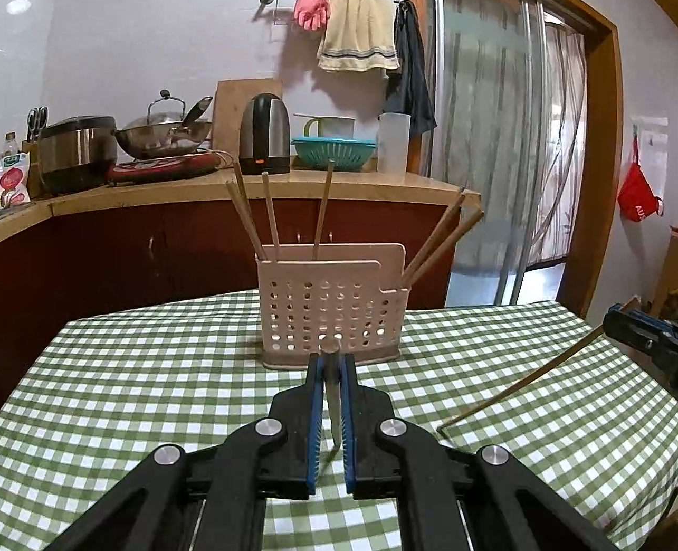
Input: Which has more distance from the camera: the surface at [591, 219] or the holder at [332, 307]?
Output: The surface at [591, 219].
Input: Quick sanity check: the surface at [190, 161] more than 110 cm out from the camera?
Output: No.
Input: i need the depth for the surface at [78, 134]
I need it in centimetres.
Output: ~65.8 cm.
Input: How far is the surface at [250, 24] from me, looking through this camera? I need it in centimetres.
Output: ~96.7 cm.
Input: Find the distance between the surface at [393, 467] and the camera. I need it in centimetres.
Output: ~6.7 cm.
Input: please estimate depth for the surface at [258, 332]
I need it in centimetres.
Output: ~47.6 cm.
